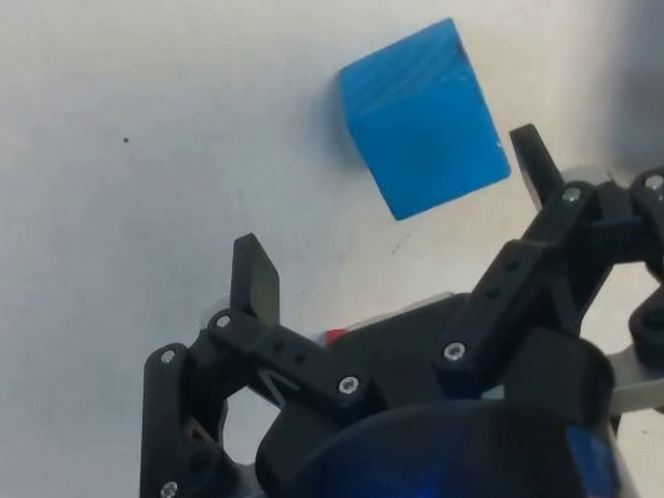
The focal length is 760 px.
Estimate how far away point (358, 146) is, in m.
0.286
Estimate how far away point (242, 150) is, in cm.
34.6
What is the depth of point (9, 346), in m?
0.429
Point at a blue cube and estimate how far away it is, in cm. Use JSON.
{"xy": [423, 117], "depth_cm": 27.7}
